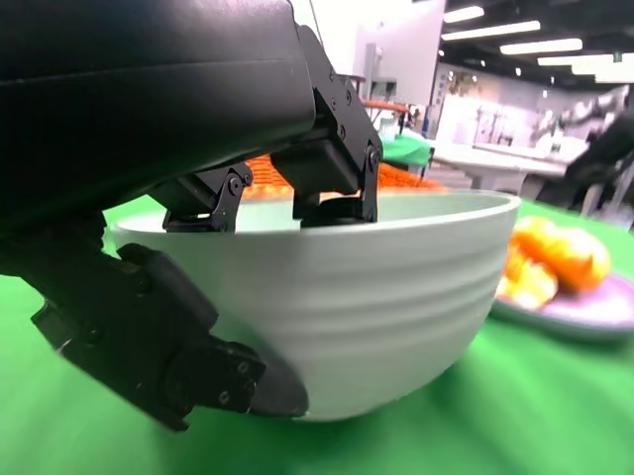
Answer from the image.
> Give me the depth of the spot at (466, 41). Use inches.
214.6
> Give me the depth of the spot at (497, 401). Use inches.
9.2
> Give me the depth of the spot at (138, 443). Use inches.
7.0
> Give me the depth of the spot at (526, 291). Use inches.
13.7
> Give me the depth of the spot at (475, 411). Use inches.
8.8
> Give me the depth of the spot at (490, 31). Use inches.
211.5
